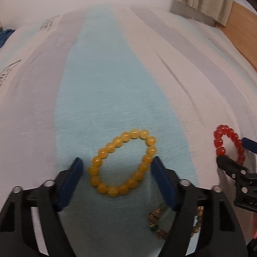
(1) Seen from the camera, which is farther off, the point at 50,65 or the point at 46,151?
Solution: the point at 50,65
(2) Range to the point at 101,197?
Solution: 3.8 inches
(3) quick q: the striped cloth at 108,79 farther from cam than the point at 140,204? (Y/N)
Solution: Y
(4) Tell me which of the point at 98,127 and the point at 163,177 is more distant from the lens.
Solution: the point at 98,127
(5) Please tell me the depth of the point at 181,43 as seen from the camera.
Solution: 12.6 inches
